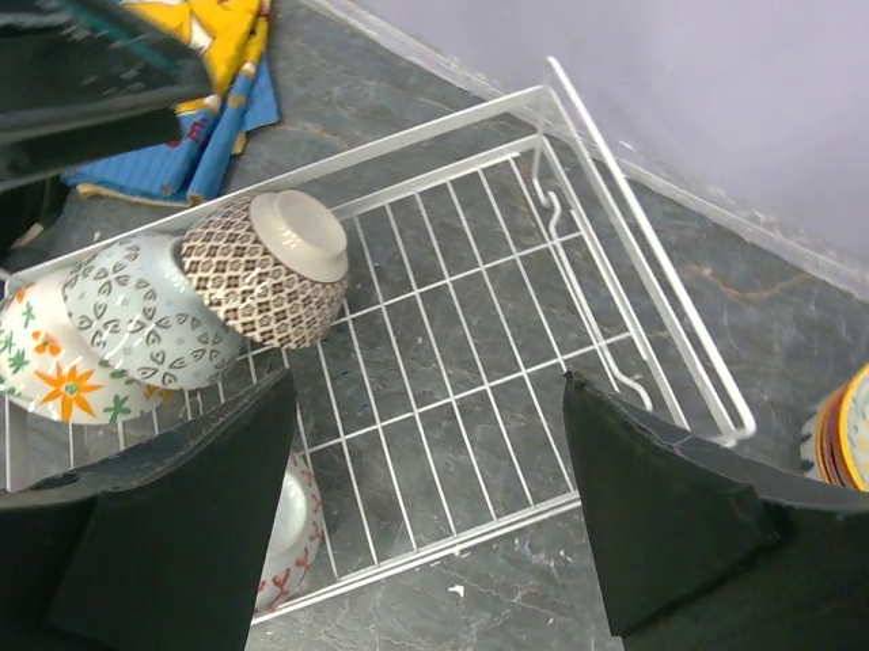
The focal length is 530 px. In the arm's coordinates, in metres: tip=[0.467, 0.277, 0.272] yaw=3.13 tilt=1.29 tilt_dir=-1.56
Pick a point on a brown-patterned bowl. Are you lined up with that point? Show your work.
Brown-patterned bowl: pixel (264, 261)
Spot straight below the gripper: (463, 486)
Offset right in the image ≈ -0.109 m
Offset up in the image ≈ 0.116 m
Image right, in the arm's axes = (cos(yaw), sin(yaw)) = (cos(3.13), sin(3.13)) = (-1.000, 0.012)
Image up, in the arm's axes = (-sin(yaw), cos(yaw)) = (-0.012, -1.000)
Move = offset right * image right + offset up * image up = -0.109 * (-1.000, 0.012) + 0.116 * (-0.012, -1.000) = (0.108, -0.117) m
Target = tip + move = (0.467, 0.277) + (0.108, -0.117) = (0.575, 0.160) m
Length of the move = sqrt(0.108^2 + (-0.117)^2) = 0.159 m
Lined up (within 0.02 m)? 0.159 >= 0.02, so no
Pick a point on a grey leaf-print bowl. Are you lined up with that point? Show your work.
Grey leaf-print bowl: pixel (133, 305)
Spot straight below the gripper: (463, 486)
Offset right in the image ≈ -0.184 m
Offset up in the image ≈ 0.090 m
Image right, in the arm's axes = (cos(yaw), sin(yaw)) = (cos(3.13), sin(3.13)) = (-1.000, 0.012)
Image up, in the arm's axes = (-sin(yaw), cos(yaw)) = (-0.012, -1.000)
Move = offset right * image right + offset up * image up = -0.184 * (-1.000, 0.012) + 0.090 * (-0.012, -1.000) = (0.183, -0.092) m
Target = tip + move = (0.467, 0.277) + (0.183, -0.092) = (0.650, 0.185) m
Length of the move = sqrt(0.183^2 + (-0.092)^2) = 0.205 m
Lined up (within 0.02 m)? 0.205 >= 0.02, so no
